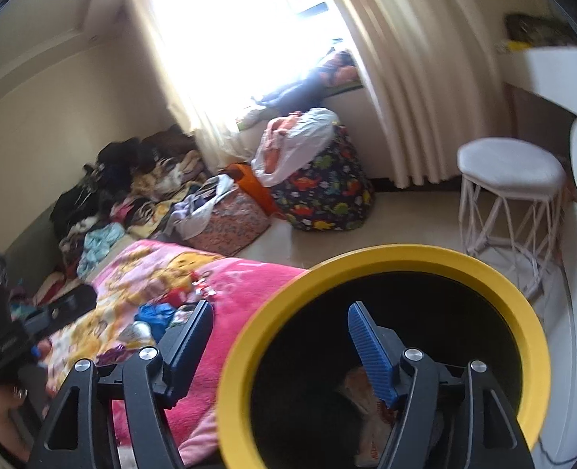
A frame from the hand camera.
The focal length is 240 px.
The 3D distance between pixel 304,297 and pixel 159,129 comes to 110.8 inches.
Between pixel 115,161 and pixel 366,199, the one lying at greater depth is pixel 115,161.
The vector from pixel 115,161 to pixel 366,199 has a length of 69.9 inches.
